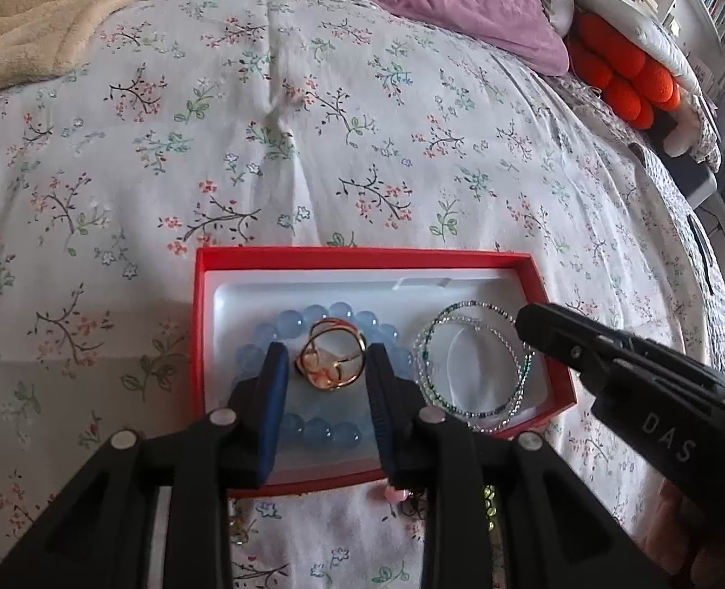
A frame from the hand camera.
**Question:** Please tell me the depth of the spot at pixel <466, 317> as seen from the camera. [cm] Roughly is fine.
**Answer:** Maybe 17 cm.

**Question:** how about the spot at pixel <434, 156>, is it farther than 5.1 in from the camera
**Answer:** yes

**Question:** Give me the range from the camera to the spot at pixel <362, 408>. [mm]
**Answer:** That's 130 mm.

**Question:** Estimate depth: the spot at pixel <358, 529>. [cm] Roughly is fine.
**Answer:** Depth: 14 cm.

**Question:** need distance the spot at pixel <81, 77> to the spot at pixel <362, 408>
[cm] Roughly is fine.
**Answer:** Estimated: 33 cm.

